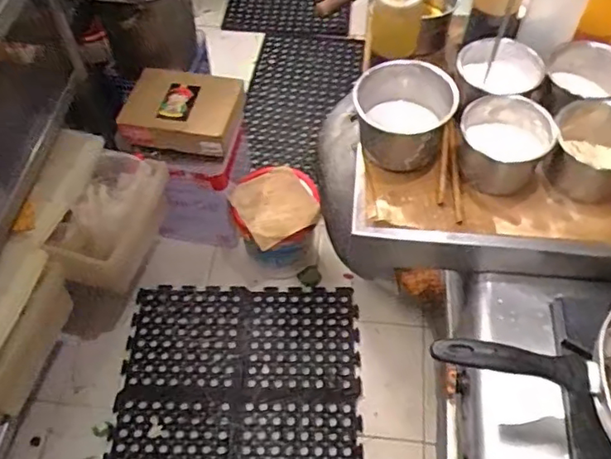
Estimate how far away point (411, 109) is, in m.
0.79
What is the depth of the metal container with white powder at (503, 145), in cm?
80.1
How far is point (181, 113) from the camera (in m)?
1.41
